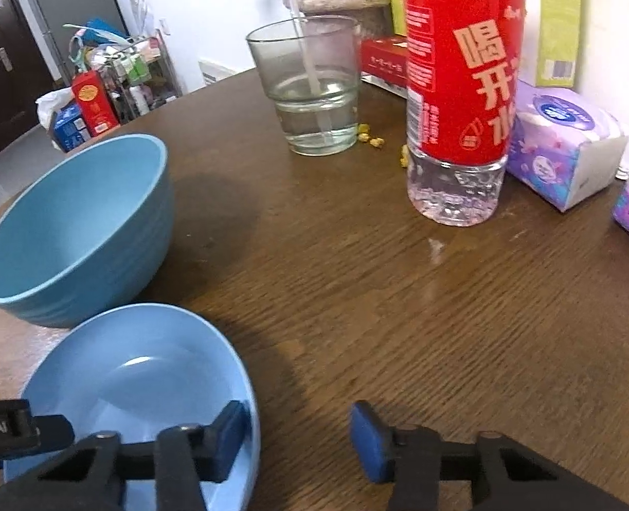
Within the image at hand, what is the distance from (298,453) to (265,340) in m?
0.066

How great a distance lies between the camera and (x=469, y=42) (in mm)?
153

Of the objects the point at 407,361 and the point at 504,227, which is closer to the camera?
the point at 407,361

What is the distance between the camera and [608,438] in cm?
13.4

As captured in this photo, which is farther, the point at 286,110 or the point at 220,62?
the point at 220,62

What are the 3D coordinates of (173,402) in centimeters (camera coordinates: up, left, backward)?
(-6.9, 6.8, -16.4)

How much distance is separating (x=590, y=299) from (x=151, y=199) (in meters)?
0.262

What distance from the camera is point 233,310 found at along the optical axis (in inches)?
8.65

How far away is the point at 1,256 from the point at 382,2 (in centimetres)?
44.8

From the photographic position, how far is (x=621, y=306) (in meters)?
0.184

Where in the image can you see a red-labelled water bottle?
(463,92)

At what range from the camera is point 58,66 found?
7.183ft

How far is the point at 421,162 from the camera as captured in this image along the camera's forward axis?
22.5 cm

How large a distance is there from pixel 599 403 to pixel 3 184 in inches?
156.53

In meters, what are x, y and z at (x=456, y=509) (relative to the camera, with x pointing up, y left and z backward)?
(-0.103, -0.062, -0.126)

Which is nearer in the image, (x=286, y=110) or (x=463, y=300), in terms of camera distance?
(x=463, y=300)

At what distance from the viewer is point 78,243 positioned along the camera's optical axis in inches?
10.60

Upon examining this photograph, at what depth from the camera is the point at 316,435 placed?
163 mm

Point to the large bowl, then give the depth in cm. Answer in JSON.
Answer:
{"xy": [82, 231], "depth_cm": 27.0}
